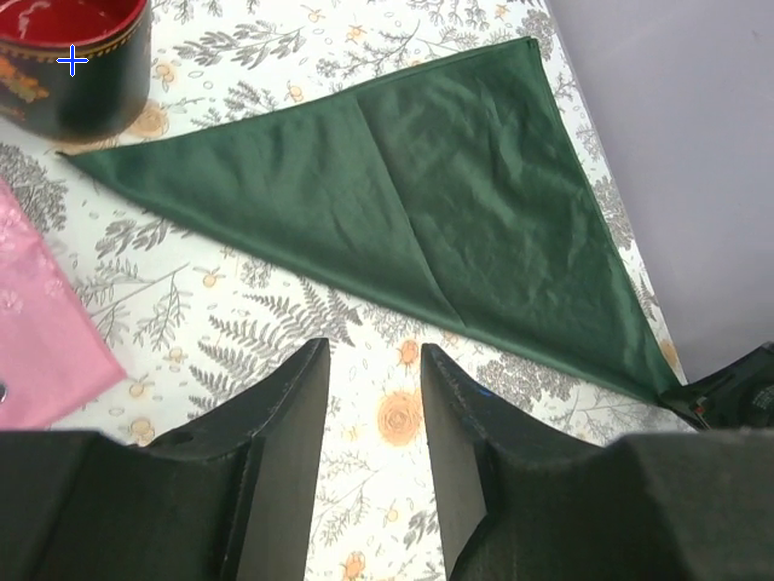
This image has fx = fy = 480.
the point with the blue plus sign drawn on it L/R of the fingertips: left
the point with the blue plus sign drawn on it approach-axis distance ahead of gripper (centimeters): 15
